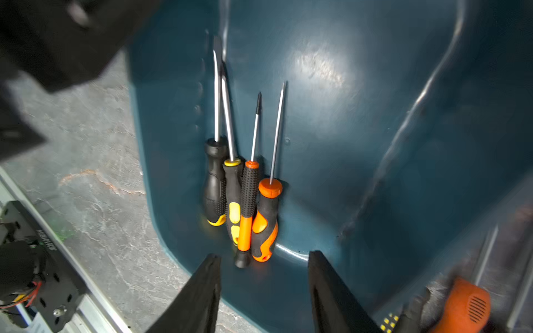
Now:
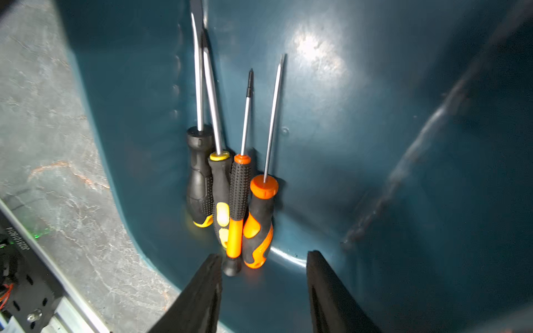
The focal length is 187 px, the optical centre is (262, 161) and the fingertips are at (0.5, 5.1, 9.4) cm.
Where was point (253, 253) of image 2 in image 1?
[261, 247]
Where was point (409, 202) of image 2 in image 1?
[389, 197]
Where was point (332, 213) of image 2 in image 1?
[329, 208]
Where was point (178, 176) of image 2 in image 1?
[196, 181]
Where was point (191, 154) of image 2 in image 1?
[208, 161]
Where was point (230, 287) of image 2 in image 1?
[240, 279]
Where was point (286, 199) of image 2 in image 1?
[289, 198]
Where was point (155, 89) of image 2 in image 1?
[182, 109]
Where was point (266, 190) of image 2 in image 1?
[272, 190]
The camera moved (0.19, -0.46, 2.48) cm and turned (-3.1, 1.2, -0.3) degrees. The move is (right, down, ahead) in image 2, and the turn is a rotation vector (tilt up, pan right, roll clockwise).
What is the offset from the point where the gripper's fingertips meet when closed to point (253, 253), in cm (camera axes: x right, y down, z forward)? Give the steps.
Same point in image 1: (261, 247)
Lens distortion: small
Corrected for the turn = (261, 247) rotated by (3.1, -1.2, 0.3) degrees = (257, 235)
Parallax in y = 235 - 253 = -18 px
Pixels from centre = 235 - 161 = 74 px
Depth = (focal length * move down - pixels from centre * move ahead) / parallax = (187 * (-0.46) - 74 * 2.48) / (-18) = (-86.02 - 183.52) / (-18) = -269.54 / (-18) = 15.0 cm
Right of the camera ≈ -0.7 cm
Down from the camera ≈ 6.9 cm
Offset = (right, down, depth) - fingertips = (-0.7, 6.9, 15.0) - (0.5, 5.1, 9.4) = (-1.2, 1.8, 5.6) cm
Is that point where the fingertips would close? no
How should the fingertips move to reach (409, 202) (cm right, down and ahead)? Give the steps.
Same point in image 1: (389, 197)
Lens distortion: small
Corrected for the turn = (389, 197) rotated by (3.1, -1.2, 0.3) degrees = (382, 187)
Parallax in x = 382 - 409 = -27 px
Pixels from centre = 382 - 262 = 120 px
Depth = (focal length * move right - pixels from centre * move ahead) / parallax = (187 * 0.19 - 120 * 2.48) / (-27) = (35.53 - 297.6) / (-27) = -262.07 / (-27) = 9.7 cm
Right of the camera = (x - centre x) * depth / focal length = (409 - 262) * 9.7 / 187 = 7.6 cm
Down from the camera = (y - centre y) * depth / focal length = (202 - 161) * 9.7 / 187 = 2.1 cm
Offset = (right, down, depth) - fingertips = (7.6, 2.1, 9.7) - (0.5, 5.1, 9.4) = (7.1, -3.0, 0.3) cm
Is that point where the fingertips would close? no
